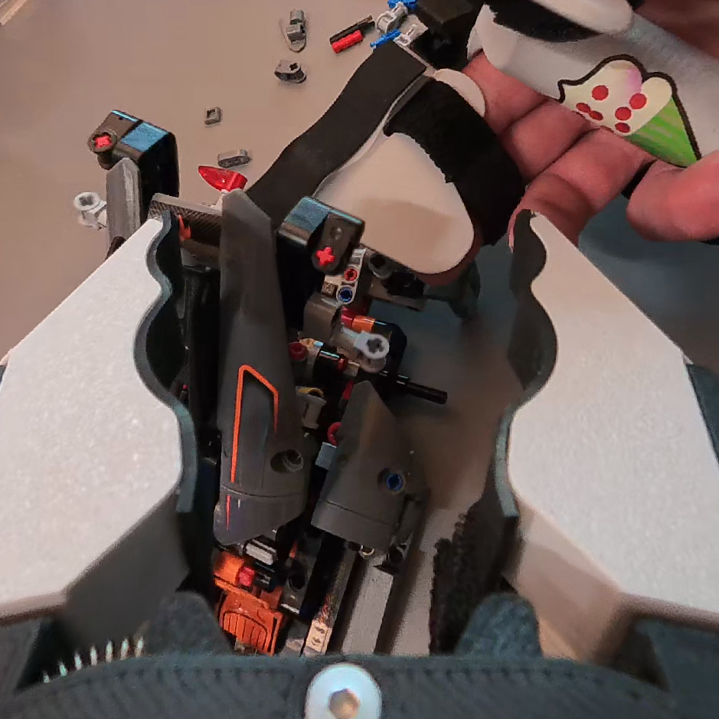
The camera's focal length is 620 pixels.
<question>Would you say the grey table at (91, 53) sits under 7 inches away from the camera?</question>
<answer>No.</answer>
<question>Tell me the distance from the camera to the lego model at (274, 435). Use inches. Digits only.</question>
<answer>6.1</answer>
<question>Is point (59, 366) in front of point (432, 188), as seen from the camera?</question>
<answer>Yes.</answer>
